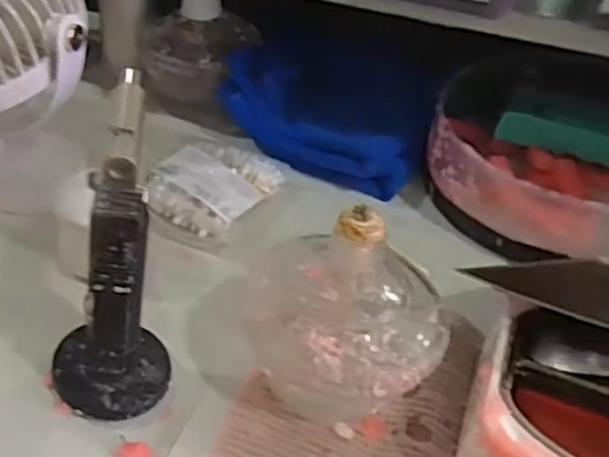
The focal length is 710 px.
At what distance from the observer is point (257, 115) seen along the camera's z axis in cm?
50.0

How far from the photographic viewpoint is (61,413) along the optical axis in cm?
33.6

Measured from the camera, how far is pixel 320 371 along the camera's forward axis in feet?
1.039

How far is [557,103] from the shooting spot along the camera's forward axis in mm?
556

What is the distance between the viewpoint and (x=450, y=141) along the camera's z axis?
476 millimetres

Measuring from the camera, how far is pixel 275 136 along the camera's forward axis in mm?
498

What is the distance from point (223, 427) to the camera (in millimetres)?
348

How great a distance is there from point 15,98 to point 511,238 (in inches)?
12.07

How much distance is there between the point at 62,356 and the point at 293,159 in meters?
0.221

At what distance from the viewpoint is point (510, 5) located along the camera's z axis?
1.312 ft

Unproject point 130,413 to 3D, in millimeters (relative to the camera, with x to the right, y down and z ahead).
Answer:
(-85, 91, 337)

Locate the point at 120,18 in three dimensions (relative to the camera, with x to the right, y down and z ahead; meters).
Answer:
(-0.152, -0.174, 0.566)

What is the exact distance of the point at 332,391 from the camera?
1.040ft

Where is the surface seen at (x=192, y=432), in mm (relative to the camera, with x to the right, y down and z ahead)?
(-55, 99, 341)
